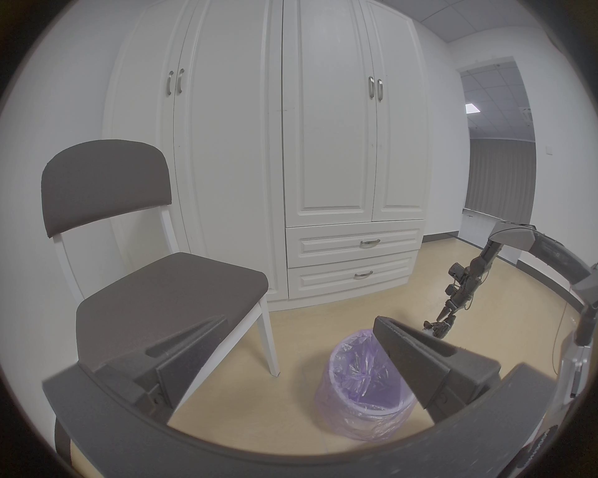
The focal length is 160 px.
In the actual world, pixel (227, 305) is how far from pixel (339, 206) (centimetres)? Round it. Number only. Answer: 56
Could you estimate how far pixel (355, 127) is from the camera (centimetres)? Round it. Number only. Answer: 55
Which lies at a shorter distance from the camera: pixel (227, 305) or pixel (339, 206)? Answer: pixel (227, 305)
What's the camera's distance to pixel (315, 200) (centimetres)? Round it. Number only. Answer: 62
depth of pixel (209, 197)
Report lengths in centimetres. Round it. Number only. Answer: 54
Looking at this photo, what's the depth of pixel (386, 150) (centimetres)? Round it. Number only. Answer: 60
